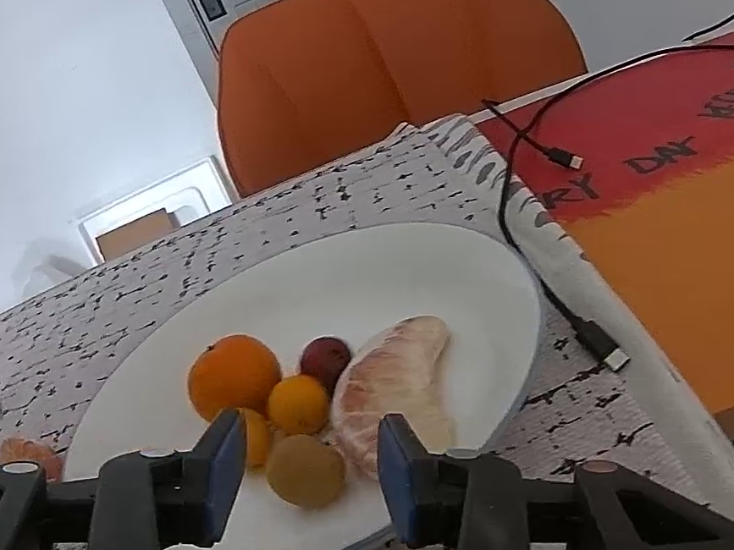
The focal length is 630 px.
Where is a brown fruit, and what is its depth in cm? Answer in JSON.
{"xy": [306, 470], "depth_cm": 21.1}
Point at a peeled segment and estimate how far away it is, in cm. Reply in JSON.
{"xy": [396, 378], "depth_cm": 23.9}
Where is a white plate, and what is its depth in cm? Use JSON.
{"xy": [349, 286], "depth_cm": 31.5}
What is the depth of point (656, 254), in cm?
27.2
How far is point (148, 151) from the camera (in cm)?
178.1
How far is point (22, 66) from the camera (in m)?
1.643
